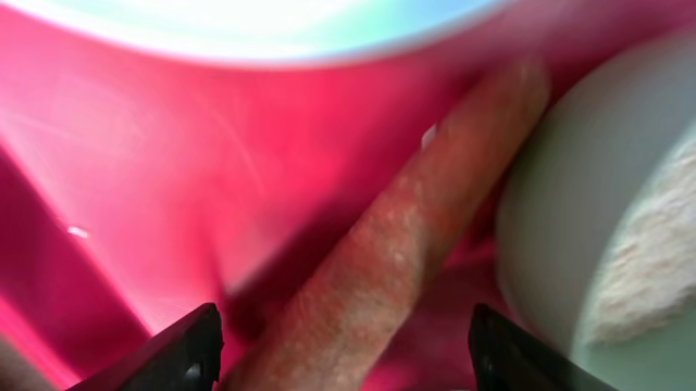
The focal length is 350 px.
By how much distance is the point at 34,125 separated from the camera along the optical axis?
0.251 feet

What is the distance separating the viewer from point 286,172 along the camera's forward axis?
0.301 ft

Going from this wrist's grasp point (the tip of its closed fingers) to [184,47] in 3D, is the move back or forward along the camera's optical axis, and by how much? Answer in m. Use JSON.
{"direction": "back", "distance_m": 0.018}

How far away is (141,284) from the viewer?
0.309 ft

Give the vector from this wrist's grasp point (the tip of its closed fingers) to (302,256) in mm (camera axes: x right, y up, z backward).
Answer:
(-12, 17, -6)

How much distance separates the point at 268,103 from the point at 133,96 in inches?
1.17

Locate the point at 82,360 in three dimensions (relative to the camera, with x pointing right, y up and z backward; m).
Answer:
(-0.066, -0.040, -0.086)

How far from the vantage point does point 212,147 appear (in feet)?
0.282

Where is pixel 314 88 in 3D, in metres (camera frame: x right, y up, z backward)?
(-0.008, 0.026, -0.086)

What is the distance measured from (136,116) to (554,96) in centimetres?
10.9

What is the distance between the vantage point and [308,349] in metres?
0.081

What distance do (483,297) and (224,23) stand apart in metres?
0.111

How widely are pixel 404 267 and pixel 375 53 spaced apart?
0.170 ft

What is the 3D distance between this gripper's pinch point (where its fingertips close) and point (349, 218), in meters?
0.028

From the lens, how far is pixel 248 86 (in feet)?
0.271

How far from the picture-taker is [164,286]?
3.77 inches

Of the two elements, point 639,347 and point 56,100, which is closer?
point 56,100

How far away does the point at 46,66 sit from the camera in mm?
73

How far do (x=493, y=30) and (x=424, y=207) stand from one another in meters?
0.050

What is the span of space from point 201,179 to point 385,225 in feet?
0.154

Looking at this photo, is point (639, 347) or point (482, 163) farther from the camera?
point (639, 347)

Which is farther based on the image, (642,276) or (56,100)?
(642,276)

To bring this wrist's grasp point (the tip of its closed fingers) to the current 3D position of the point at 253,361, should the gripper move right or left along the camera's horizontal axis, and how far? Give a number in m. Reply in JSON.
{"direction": "left", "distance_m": 0.022}

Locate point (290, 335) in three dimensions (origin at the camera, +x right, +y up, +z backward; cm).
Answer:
(-1.4, -3.3, -8.4)

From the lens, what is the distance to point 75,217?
0.279ft
